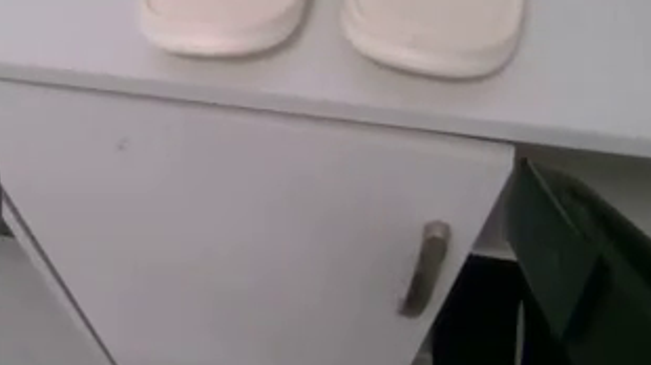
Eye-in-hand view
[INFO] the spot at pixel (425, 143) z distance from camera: 30.4 cm
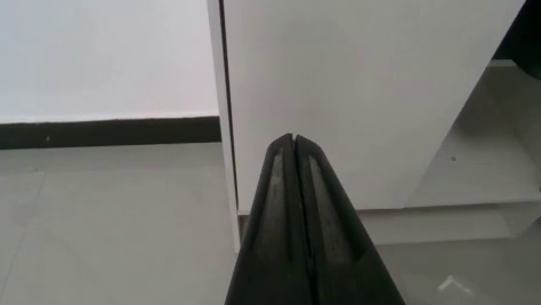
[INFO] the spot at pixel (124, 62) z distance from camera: 60.5 cm
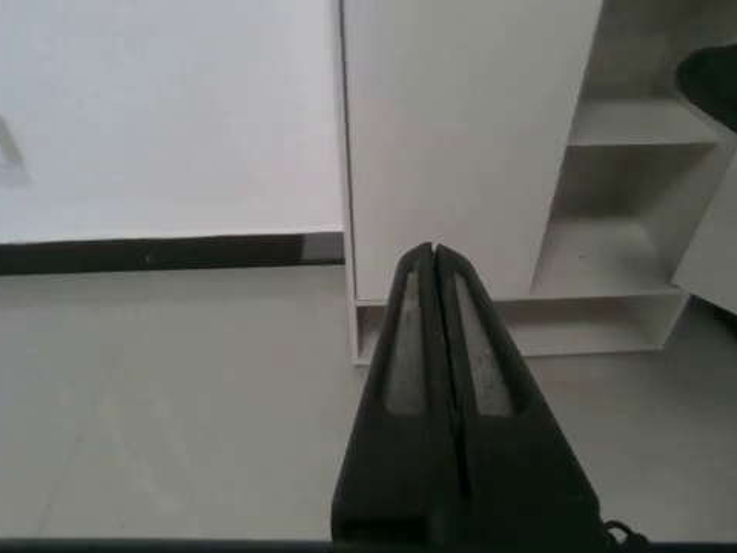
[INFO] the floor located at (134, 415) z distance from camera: 70.0 cm
